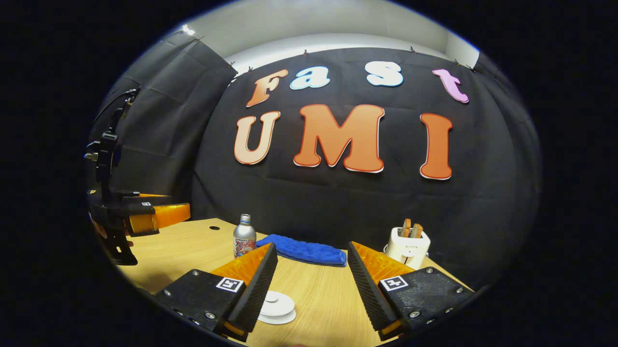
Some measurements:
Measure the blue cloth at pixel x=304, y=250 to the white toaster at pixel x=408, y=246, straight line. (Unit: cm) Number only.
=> 35.7
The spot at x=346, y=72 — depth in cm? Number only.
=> 63.0
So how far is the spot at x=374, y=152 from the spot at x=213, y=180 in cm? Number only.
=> 84.1
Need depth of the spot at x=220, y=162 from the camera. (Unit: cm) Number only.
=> 76.9
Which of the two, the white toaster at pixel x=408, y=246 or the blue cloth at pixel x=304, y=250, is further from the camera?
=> blue cloth
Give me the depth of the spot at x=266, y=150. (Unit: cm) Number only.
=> 68.3
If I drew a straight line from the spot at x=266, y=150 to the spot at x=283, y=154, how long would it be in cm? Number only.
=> 9.0
